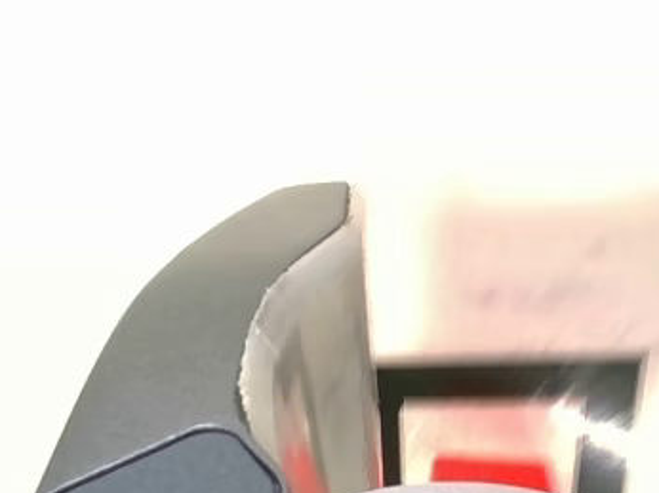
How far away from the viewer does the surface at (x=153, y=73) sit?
21.0 centimeters
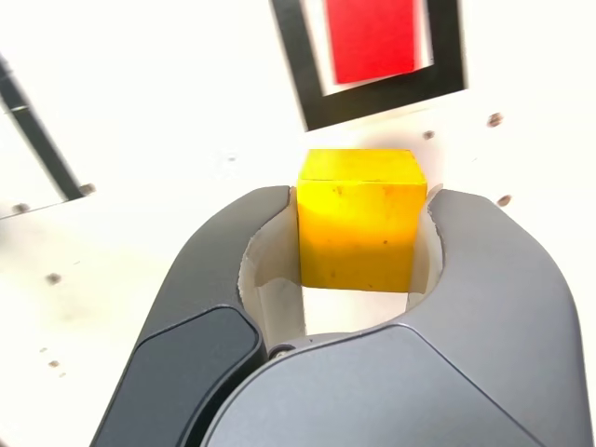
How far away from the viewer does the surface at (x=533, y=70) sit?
20.1 centimeters
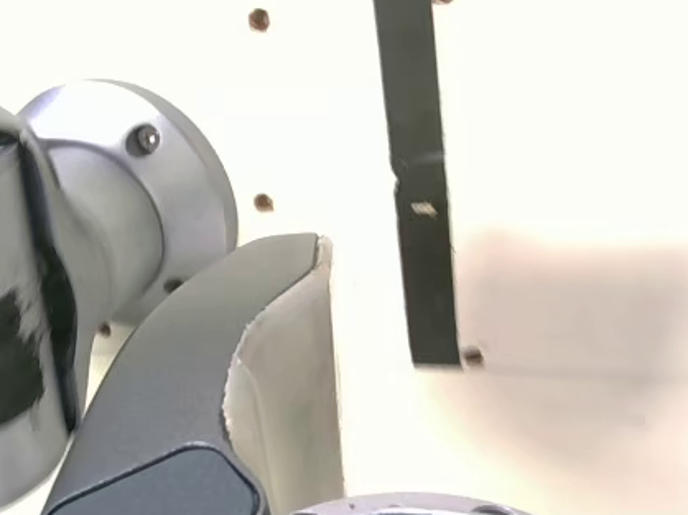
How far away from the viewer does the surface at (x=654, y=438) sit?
25.0 centimeters
